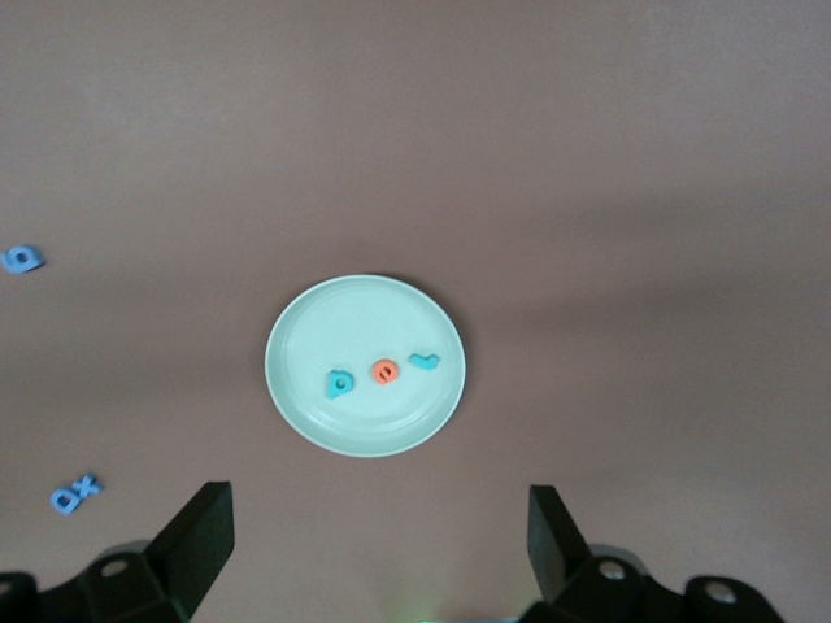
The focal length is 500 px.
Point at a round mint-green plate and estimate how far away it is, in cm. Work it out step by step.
Position in the image: (356, 321)
Edge pixels: (265, 366), (465, 366)
Size in the image = 465 - 265 = 200 px
Physical size ~ 19.7 cm
Distance = focal length * physical size / size in the image = 500 * 19.7 / 200 = 49.2 cm
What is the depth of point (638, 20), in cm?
41.4
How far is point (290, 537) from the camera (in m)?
0.60
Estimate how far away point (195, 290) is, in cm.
49.9
